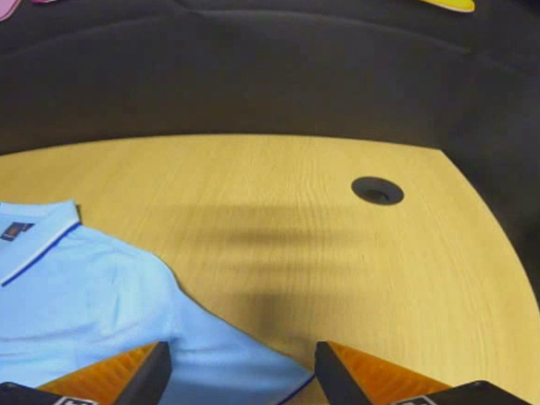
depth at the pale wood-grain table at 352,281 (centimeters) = 23.8
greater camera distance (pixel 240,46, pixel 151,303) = pixel 240,46
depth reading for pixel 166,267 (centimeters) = 22.7
